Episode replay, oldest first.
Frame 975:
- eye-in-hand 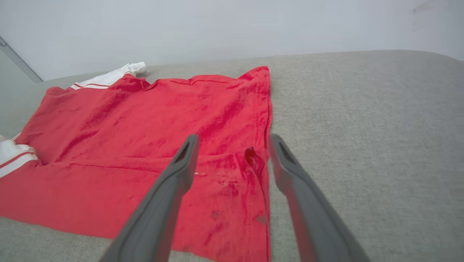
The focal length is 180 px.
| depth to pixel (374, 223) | 13.2 cm |
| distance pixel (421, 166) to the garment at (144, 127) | 30.5 cm |
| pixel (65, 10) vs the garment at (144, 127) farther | pixel (65, 10) |
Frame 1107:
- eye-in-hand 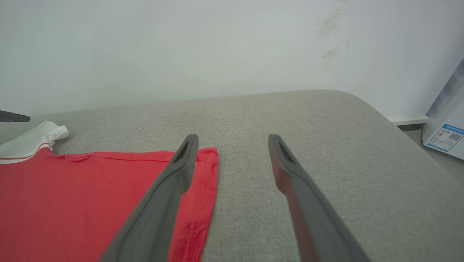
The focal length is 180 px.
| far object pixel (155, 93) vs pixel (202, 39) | pixel (155, 93) |
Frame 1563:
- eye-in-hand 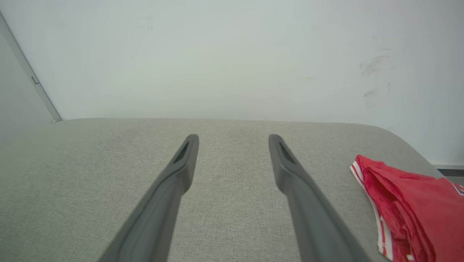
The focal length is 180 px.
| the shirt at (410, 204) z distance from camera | 20.4 cm |
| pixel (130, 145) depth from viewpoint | 42.1 cm |
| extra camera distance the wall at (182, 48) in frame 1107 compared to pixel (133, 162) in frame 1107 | 26.5 cm |
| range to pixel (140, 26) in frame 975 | 54.0 cm |
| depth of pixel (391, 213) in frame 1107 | 18.9 cm |
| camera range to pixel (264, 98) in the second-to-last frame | 40.1 cm |
